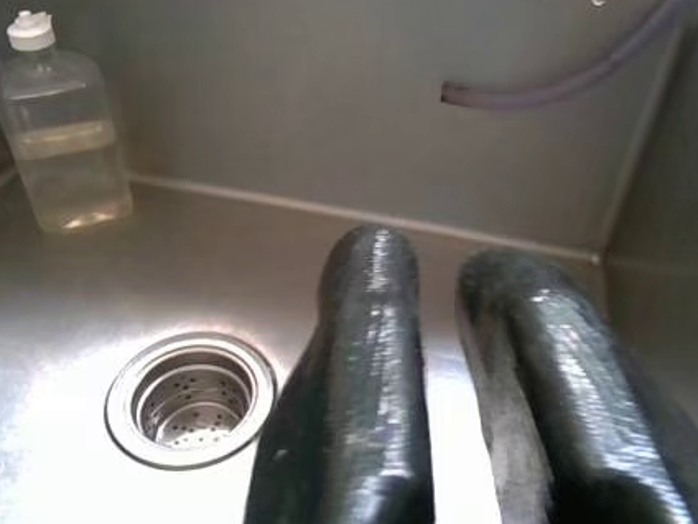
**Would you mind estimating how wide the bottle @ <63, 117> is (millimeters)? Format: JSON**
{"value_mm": 78}

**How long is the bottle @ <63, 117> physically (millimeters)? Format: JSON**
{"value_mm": 166}

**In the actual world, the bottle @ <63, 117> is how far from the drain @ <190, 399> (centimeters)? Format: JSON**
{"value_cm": 22.1}

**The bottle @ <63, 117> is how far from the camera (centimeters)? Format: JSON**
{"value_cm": 47.4}

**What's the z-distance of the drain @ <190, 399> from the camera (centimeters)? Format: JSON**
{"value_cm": 43.2}

